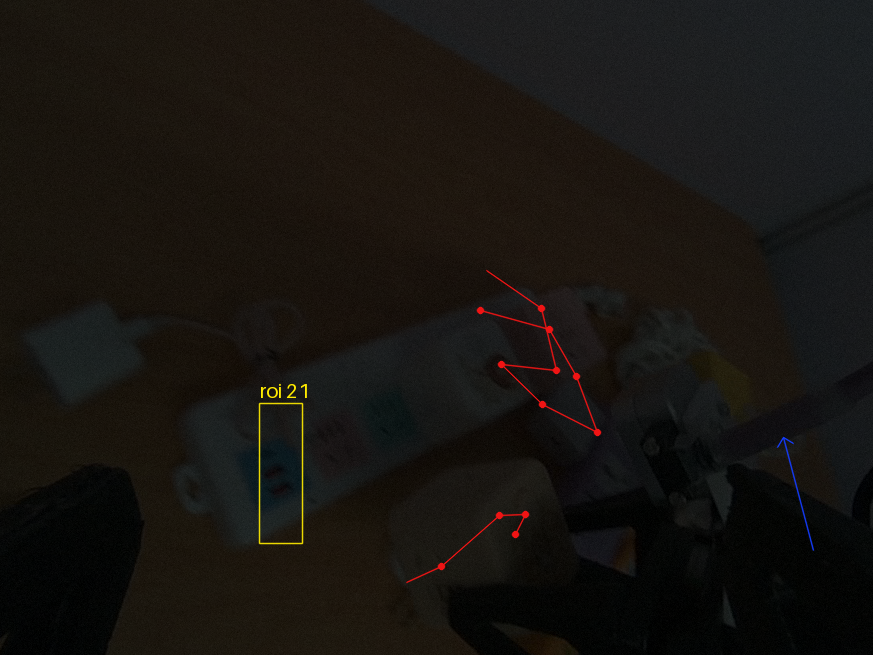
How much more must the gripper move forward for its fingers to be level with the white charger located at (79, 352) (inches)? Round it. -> 7 inches.
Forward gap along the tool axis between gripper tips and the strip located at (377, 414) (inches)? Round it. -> 10 inches.
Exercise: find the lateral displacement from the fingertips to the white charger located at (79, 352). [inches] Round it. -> 7 inches left.
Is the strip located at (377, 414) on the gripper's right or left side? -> Left.
